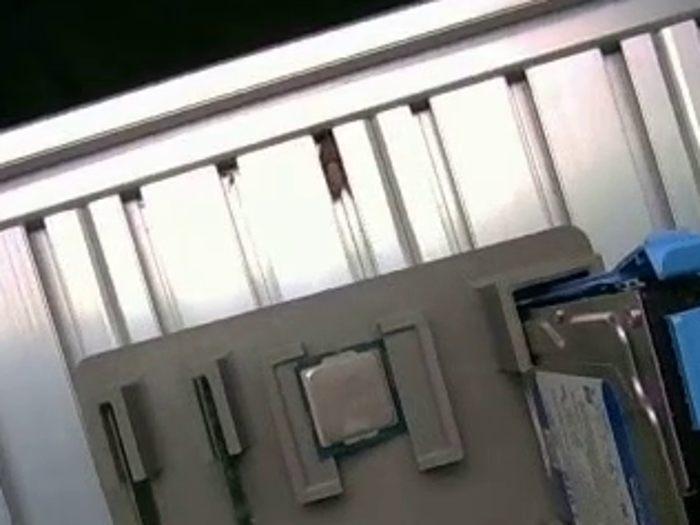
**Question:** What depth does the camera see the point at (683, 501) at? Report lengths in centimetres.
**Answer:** Roughly 18.8 cm.

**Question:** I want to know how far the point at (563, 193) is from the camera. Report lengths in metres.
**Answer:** Roughly 0.351 m.

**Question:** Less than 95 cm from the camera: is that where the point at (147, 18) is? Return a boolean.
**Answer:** False

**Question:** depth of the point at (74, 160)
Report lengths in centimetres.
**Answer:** Roughly 35.4 cm.

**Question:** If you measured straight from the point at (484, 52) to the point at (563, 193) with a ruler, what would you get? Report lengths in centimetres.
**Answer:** Roughly 6.4 cm.

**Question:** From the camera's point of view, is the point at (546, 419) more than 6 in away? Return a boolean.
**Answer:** True

